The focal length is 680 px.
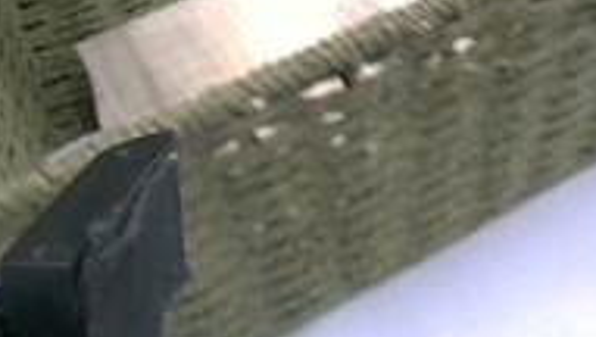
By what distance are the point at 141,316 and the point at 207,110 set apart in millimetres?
64

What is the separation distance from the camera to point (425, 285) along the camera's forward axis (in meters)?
0.24

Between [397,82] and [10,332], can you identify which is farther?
[397,82]

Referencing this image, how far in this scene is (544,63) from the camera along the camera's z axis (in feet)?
0.61

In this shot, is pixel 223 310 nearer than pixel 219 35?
Yes

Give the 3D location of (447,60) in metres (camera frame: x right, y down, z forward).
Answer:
(0.037, -0.026, 0.163)

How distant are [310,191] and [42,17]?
0.749 feet

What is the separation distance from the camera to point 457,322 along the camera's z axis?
22.8 centimetres

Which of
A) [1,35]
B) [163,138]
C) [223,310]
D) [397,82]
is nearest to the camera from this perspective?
[163,138]

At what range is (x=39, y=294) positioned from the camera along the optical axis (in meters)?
0.07

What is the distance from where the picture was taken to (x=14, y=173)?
0.598ft

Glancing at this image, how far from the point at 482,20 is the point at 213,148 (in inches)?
2.73

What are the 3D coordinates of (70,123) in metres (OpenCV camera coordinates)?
(-0.098, -0.020, 0.298)

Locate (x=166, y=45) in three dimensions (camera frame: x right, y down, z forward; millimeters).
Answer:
(-54, -51, 284)

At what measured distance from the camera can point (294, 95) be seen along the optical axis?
5.81 inches

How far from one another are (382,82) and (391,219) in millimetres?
64

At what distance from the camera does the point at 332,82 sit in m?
0.15

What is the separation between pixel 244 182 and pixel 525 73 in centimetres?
8.4

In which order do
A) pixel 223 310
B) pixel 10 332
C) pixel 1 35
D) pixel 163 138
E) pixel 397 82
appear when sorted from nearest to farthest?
pixel 10 332 → pixel 163 138 → pixel 397 82 → pixel 223 310 → pixel 1 35

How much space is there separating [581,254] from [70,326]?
20.8cm

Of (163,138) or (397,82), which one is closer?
(163,138)

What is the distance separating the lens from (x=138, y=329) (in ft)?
0.28

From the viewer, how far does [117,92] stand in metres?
0.28
